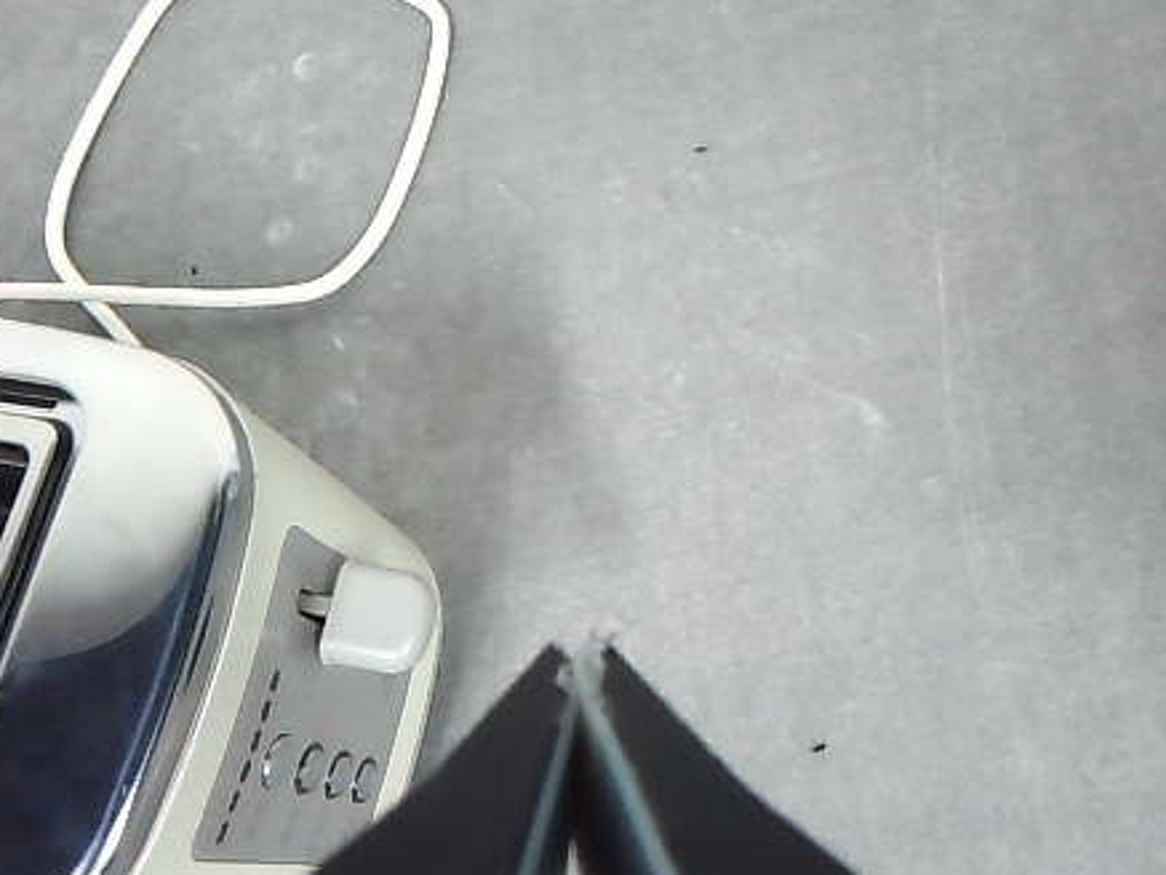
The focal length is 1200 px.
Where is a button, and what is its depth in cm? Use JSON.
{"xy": [377, 617], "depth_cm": 31.5}
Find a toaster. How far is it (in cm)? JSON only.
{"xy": [126, 657], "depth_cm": 27.7}
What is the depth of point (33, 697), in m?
0.277
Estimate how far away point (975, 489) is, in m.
0.437
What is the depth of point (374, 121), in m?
0.543
